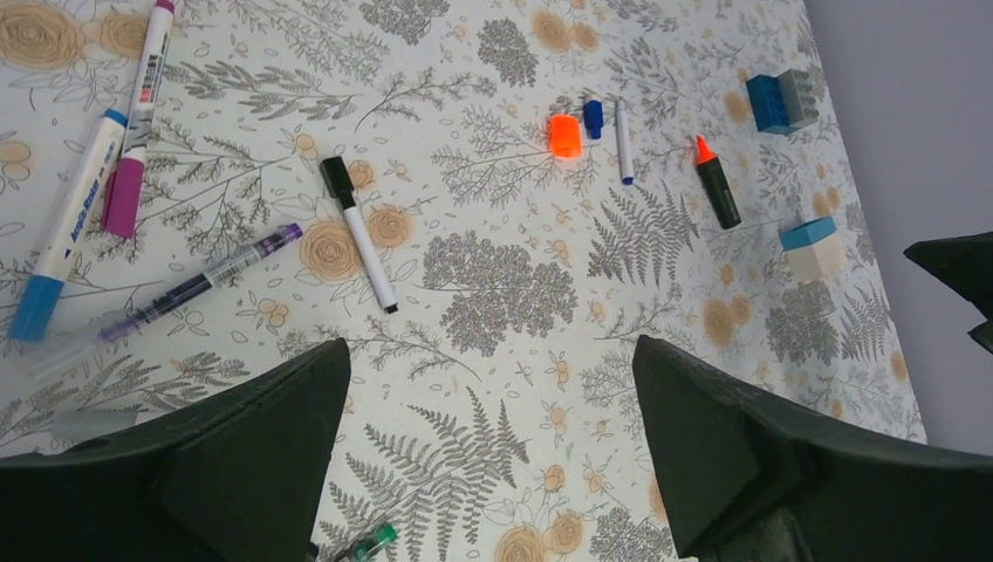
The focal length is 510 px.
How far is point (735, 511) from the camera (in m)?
0.086
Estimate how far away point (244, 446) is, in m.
0.088
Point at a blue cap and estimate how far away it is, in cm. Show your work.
Location: (42, 292)
Endpoints: (23, 340), (47, 278)
Apparent size = sqrt((47 - 23)^2 + (340 - 278)^2) = 66 px
Real size: about 3.0 cm
Distance = focal length * real size / apparent size = 510 * 3.0 / 66 = 23.2 cm
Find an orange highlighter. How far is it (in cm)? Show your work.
Location: (709, 164)
Endpoints: (697, 138), (732, 226)
Apparent size = sqrt((732 - 697)^2 + (226 - 138)^2) = 95 px
Real size: about 9.7 cm
Distance = focal length * real size / apparent size = 510 * 9.7 / 95 = 52.1 cm
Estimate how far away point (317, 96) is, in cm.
32.8
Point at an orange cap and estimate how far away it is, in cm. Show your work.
Location: (567, 141)
Endpoints: (565, 115), (565, 157)
Apparent size = 157 - 115 = 42 px
Real size: about 3.6 cm
Distance = focal length * real size / apparent size = 510 * 3.6 / 42 = 43.7 cm
